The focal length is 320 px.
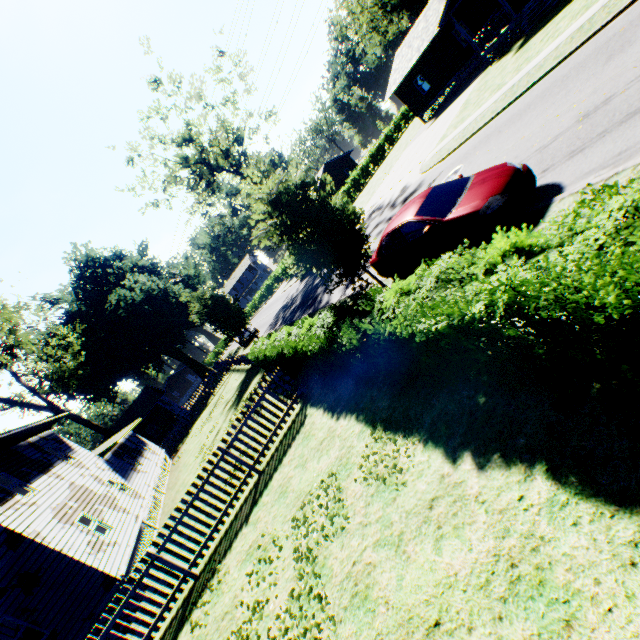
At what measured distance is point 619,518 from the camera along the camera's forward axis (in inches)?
109

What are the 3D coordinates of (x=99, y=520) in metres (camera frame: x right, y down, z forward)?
(-9.71, 8.83, 14.09)

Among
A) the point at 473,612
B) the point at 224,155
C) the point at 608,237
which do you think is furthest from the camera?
the point at 224,155

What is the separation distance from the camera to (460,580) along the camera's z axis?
3494 mm

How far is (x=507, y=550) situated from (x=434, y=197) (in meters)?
7.47

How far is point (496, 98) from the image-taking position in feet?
49.6

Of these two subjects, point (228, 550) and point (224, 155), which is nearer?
point (228, 550)

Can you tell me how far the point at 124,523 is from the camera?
49.3 ft

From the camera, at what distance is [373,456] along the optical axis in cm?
604

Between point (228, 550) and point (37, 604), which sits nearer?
point (228, 550)

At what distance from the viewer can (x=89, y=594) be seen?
37.0 ft

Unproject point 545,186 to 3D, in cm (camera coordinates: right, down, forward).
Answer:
(499, -295, 708)

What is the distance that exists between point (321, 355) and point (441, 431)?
4.01m

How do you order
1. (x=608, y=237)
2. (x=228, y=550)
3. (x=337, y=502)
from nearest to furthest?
(x=608, y=237)
(x=337, y=502)
(x=228, y=550)

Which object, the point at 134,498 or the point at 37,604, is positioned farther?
the point at 134,498

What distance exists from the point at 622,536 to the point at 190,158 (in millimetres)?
38042

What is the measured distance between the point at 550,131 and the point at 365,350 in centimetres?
804

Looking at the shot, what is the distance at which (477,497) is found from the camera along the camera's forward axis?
3.92 metres

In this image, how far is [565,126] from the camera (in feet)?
26.3

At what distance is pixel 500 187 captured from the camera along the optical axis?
6.76 meters

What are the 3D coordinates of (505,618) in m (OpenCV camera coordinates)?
(1.73, 2.78, 2.98)

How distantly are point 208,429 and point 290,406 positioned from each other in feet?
50.7

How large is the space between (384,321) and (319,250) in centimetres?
440
